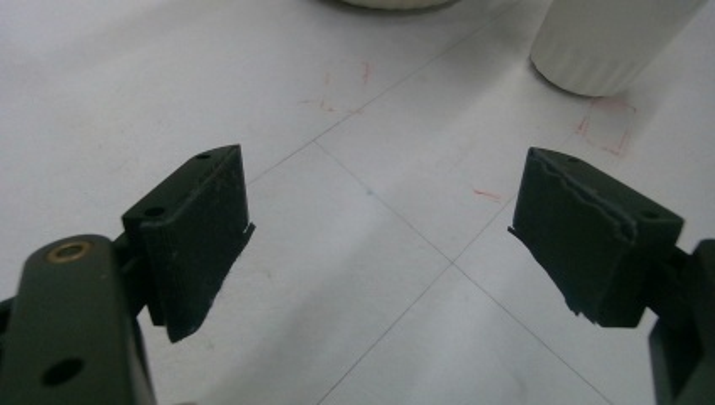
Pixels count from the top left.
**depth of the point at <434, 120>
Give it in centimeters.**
Its depth is about 20.1 centimeters.

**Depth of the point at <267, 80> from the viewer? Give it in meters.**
The point at <267, 80> sits about 0.211 meters away.

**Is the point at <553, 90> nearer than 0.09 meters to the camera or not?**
no

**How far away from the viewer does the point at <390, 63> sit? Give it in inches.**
8.8 inches from the camera.

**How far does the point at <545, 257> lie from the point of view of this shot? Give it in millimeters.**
Around 91 millimeters.

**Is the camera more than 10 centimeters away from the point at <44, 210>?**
yes

